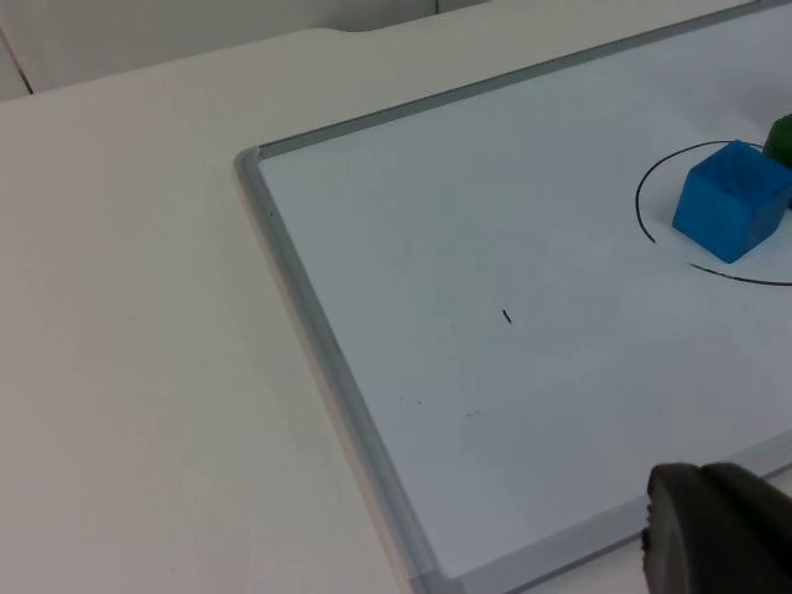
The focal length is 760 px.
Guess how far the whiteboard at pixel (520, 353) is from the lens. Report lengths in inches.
About 18.6 in.
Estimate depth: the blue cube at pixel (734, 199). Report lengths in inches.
18.8 in from the camera.
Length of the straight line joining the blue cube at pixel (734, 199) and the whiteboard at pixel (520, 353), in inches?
That's roughly 6.5 in.
